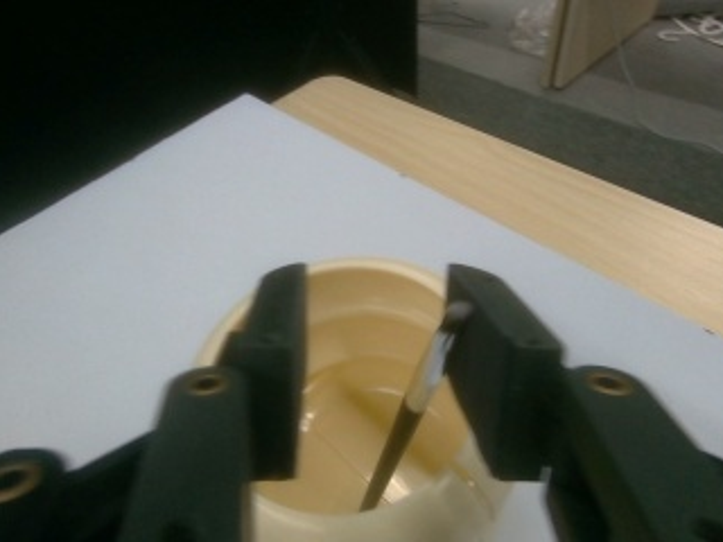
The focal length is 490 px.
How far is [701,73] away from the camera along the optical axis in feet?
5.324

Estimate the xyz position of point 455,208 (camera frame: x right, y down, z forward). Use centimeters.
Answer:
(6.1, -4.1, 33.0)

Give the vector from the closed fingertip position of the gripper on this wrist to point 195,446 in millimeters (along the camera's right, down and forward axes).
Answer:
(-21, 14, -56)

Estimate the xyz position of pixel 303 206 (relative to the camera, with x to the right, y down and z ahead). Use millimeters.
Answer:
(-41, -46, 346)

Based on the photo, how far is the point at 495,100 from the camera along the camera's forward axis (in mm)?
1653

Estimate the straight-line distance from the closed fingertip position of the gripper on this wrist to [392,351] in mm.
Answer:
96

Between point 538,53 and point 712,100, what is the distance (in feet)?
1.877

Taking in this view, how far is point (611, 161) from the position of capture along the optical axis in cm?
139.6

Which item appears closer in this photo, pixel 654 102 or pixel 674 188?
pixel 674 188

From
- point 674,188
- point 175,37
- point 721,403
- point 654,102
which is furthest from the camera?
point 654,102

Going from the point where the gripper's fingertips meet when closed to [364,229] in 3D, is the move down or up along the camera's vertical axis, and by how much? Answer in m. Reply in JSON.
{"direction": "up", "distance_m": 0.034}

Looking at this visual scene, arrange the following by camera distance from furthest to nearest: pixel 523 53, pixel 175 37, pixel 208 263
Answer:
pixel 523 53
pixel 175 37
pixel 208 263

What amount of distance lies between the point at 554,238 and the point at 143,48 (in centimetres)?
93.3

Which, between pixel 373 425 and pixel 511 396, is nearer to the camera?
pixel 511 396

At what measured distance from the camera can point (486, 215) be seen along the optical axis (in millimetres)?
352

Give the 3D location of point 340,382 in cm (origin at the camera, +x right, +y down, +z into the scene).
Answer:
(-1.0, 5.2, 22.6)

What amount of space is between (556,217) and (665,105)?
1.503m

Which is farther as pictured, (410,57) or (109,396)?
(410,57)

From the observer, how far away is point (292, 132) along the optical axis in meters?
0.409

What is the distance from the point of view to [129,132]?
38.83 inches

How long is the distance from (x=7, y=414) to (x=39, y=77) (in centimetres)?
78.7

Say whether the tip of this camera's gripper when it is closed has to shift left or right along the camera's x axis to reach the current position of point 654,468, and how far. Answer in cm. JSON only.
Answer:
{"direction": "right", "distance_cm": 2.9}

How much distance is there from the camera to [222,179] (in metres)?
0.377

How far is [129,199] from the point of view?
0.371m

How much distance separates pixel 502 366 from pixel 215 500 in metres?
0.047

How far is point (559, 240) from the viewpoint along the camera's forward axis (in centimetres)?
33.0

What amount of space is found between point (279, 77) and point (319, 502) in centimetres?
122.6
